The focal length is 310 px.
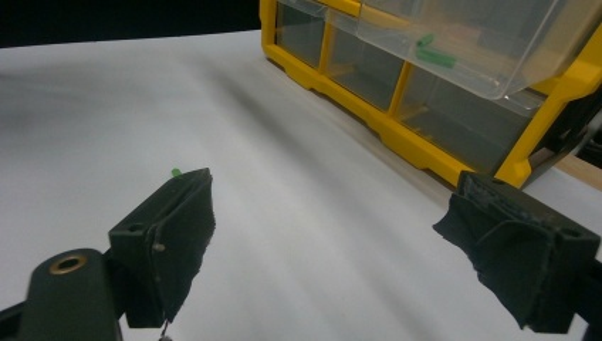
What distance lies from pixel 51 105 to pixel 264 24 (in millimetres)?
291

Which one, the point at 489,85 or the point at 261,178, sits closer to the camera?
the point at 489,85

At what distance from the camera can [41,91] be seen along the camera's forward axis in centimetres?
34.7

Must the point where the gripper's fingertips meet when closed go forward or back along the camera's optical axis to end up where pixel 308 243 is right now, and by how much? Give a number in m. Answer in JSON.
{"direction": "forward", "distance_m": 0.114}

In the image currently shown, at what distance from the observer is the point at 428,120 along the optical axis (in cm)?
29.6

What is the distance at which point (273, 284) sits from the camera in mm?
199

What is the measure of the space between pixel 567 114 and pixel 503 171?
0.06m

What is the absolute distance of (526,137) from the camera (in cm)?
22.2

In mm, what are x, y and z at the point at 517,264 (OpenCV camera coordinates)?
(50, 22, 70)

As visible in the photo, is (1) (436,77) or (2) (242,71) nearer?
(1) (436,77)

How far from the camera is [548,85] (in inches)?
7.97

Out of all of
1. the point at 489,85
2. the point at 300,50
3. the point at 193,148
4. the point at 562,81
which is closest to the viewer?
the point at 489,85

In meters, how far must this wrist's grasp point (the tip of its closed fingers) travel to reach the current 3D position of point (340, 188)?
0.17

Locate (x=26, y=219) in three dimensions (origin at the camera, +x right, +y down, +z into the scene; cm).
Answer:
(-19.5, 3.5, 21.8)

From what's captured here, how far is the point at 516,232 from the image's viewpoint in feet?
0.23

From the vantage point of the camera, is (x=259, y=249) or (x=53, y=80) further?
(x=53, y=80)

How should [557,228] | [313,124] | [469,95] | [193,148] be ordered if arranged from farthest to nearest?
[313,124] > [193,148] > [469,95] > [557,228]

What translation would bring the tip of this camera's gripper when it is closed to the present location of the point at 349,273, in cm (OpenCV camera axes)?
(2.6, 6.2, 9.9)

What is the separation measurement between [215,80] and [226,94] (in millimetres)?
42

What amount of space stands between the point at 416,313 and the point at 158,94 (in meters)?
0.35

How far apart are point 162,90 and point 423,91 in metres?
0.30

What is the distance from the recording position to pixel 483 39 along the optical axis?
0.555ft

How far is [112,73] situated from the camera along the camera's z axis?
1.302 ft

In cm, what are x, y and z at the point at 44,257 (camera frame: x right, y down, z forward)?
(-16.5, 5.6, 19.8)

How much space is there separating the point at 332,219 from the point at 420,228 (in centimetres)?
7.2

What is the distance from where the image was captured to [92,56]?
429 millimetres

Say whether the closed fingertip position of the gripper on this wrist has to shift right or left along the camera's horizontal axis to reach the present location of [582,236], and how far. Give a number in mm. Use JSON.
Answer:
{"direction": "right", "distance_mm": 47}
